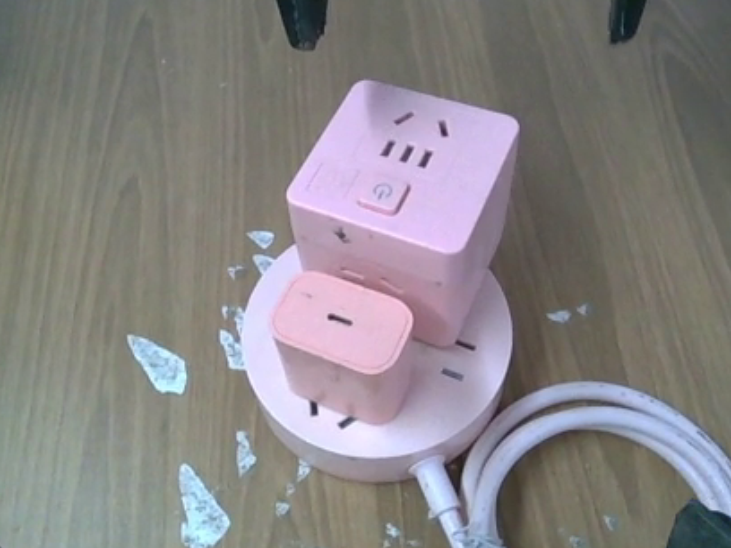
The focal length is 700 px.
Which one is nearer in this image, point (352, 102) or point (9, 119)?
point (352, 102)

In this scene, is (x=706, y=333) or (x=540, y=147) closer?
(x=706, y=333)

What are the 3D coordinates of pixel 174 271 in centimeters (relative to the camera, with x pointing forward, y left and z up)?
(31.4, 8.6, 0.1)

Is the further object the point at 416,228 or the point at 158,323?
the point at 158,323

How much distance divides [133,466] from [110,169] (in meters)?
0.156

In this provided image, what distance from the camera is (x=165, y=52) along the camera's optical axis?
393 millimetres

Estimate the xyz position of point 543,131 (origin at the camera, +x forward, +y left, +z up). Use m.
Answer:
(0.348, -0.086, 0.069)

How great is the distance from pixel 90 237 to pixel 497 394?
0.202 meters

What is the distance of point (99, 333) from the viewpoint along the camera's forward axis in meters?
0.298

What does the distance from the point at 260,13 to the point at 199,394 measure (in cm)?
23.5

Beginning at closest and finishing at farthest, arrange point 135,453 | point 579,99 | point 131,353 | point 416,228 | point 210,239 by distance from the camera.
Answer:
point 416,228 < point 135,453 < point 131,353 < point 210,239 < point 579,99

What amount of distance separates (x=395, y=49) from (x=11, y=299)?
232mm

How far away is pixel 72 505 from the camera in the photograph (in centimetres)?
25.8

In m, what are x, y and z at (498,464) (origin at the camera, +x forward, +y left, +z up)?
(0.241, -0.046, -0.066)

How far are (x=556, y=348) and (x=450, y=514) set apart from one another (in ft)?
0.283

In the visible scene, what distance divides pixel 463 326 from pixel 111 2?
30.5 cm

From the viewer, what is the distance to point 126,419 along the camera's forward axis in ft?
0.904

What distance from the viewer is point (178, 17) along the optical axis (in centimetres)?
40.9

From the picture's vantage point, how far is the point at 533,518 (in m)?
0.249

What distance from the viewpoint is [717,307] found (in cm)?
29.2

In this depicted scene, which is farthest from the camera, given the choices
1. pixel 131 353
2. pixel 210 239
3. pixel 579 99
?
pixel 579 99

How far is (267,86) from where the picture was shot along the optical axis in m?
0.374

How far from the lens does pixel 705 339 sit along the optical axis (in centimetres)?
28.4
